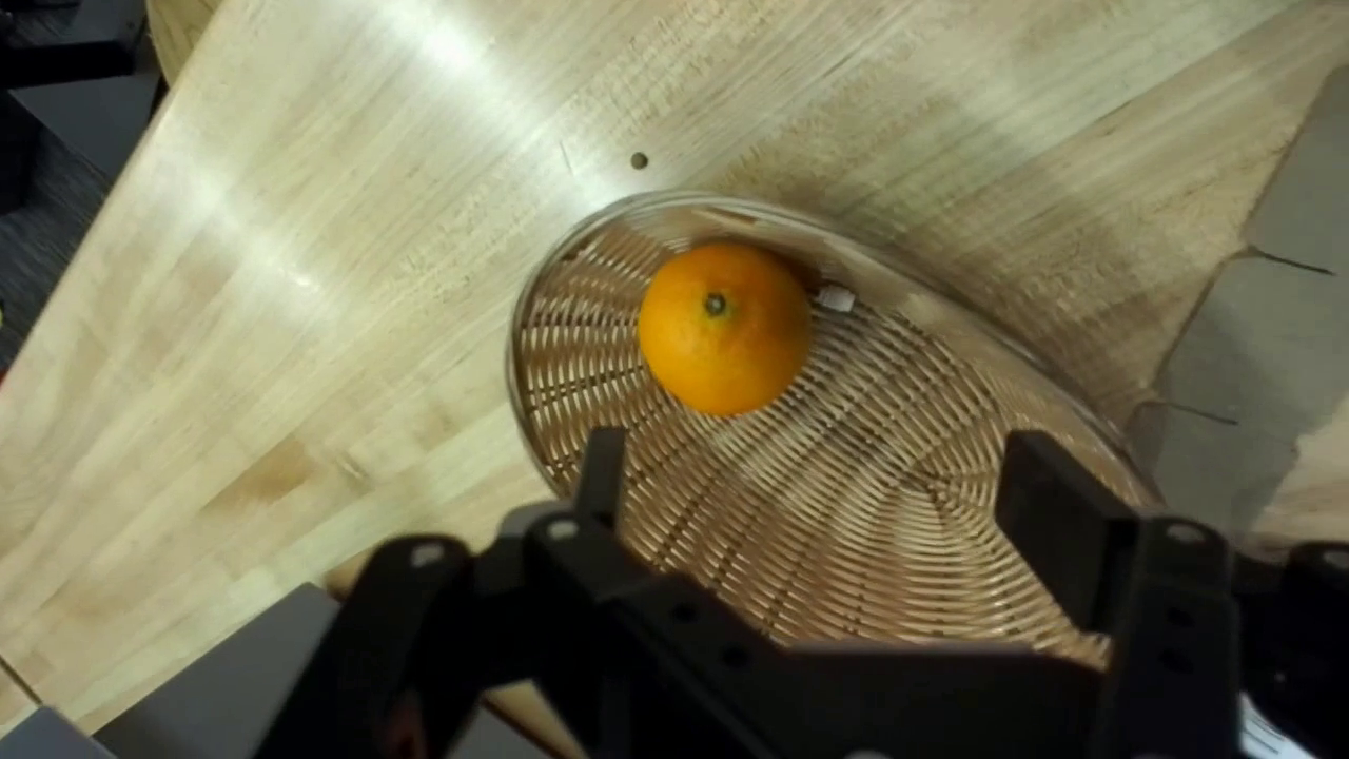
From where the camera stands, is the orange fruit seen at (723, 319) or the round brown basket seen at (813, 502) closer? the orange fruit
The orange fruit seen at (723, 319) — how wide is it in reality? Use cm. 5.5 centimetres
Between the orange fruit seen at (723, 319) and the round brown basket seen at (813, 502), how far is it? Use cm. 10.1 centimetres
